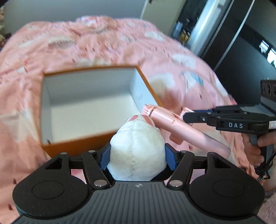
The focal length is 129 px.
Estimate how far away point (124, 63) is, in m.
0.54
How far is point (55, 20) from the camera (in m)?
1.20
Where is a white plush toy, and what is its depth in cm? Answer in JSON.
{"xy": [137, 151], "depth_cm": 12.1}
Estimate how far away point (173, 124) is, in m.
0.23
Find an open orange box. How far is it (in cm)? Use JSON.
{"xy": [96, 143], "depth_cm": 25.5}
